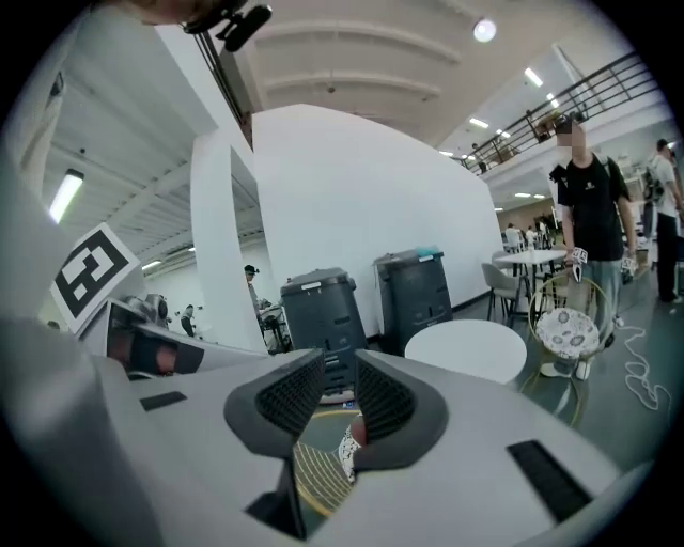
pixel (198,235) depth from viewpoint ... 2.9 feet.
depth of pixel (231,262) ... 3.1 feet.
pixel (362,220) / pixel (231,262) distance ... 5.1 feet.
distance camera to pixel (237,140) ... 4.2 feet.
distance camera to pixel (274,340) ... 8.3 feet.
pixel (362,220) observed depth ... 6.5 feet.
